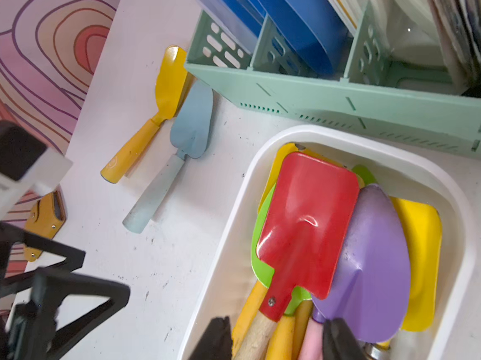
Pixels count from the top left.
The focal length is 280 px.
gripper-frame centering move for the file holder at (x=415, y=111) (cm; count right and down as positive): (8.3, -4.2)
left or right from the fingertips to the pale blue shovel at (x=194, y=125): left
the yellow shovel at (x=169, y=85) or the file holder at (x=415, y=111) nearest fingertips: file holder
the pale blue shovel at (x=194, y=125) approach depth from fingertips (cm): 28.9
